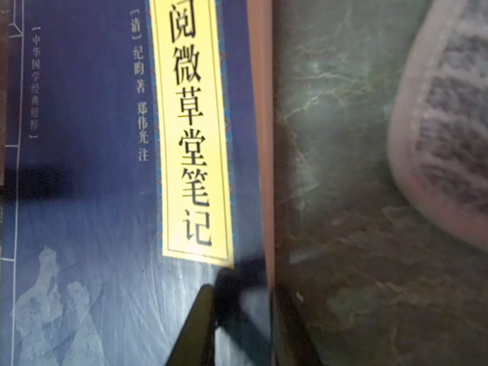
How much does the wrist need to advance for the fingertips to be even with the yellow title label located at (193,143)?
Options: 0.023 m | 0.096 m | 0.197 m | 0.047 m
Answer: 0.023 m
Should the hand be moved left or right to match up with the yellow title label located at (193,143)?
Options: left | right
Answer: left
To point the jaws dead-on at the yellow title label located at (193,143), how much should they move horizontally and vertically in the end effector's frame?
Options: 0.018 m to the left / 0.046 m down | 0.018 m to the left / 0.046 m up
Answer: 0.018 m to the left / 0.046 m up
